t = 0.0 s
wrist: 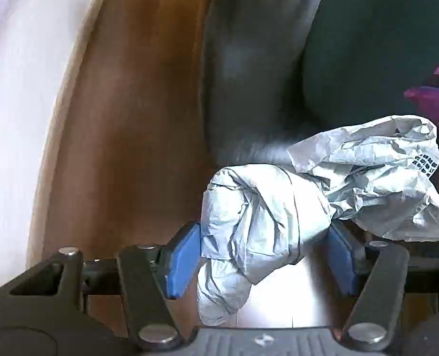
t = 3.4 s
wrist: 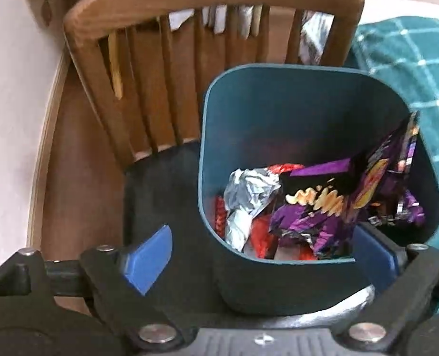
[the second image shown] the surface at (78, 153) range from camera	1170 mm
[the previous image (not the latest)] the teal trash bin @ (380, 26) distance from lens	312 mm
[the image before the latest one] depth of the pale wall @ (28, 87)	678 mm
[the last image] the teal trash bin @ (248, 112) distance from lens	415 mm
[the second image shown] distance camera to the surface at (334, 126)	430 mm
